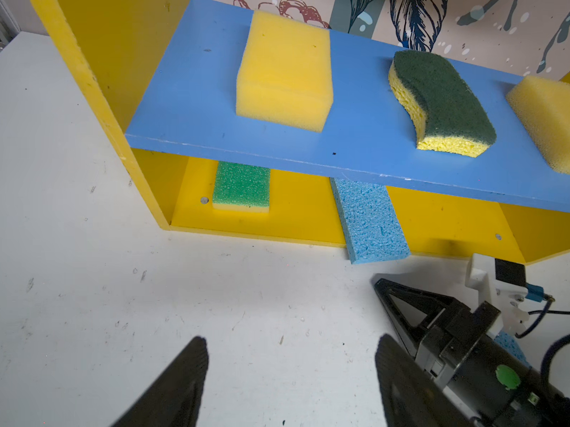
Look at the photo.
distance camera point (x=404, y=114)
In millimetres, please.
229 millimetres
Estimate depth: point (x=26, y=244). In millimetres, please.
254 millimetres
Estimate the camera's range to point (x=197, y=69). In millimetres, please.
205 millimetres
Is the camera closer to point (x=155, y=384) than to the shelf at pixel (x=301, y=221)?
Yes
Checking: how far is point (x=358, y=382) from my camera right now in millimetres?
248 millimetres
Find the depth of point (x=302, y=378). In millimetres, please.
242 millimetres
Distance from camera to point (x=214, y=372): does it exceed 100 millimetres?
Yes
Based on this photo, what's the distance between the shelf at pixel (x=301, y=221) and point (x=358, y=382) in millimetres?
173 millimetres
